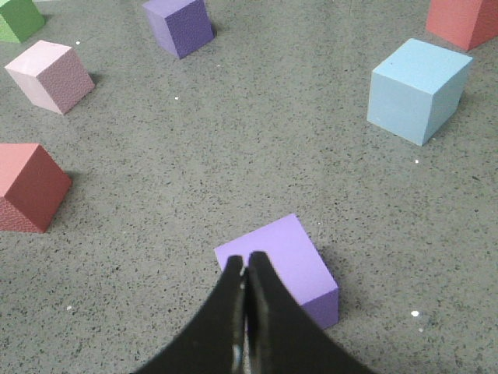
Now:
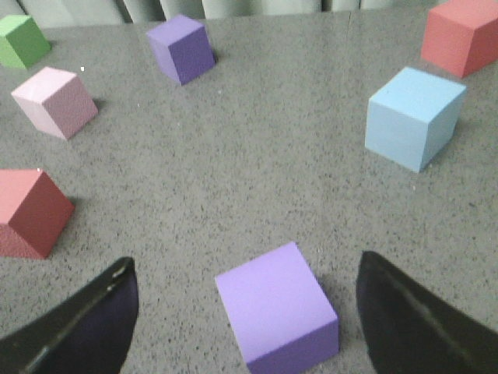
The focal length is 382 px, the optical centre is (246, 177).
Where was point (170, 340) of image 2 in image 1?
[170, 311]
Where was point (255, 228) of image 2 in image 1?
[255, 202]
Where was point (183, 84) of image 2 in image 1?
[181, 58]
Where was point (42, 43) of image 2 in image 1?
[36, 17]
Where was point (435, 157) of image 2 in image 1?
[438, 131]
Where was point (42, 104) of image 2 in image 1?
[37, 78]
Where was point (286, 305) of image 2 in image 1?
[287, 274]
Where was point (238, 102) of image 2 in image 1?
[238, 76]
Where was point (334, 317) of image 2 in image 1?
[335, 286]
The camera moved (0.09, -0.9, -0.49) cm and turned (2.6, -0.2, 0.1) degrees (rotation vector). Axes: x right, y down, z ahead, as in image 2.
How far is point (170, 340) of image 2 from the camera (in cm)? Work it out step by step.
Match in image 1: (170, 311)
Lens distortion: small
Without the rotation = (170, 311) rotated by (-2.6, 0.2, -0.1) degrees = (170, 331)
Shift in y = 331 - 340 = -9 px, too small to triangulate
Depth ≈ 29.8 cm
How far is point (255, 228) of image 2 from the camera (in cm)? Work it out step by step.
Match in image 1: (255, 202)
Lens distortion: small
Without the rotation = (255, 202) rotated by (-2.6, 0.2, -0.1) degrees = (256, 219)
Shift in y = 219 - 228 = -9 px, too small to triangulate
Depth ≈ 35.3 cm
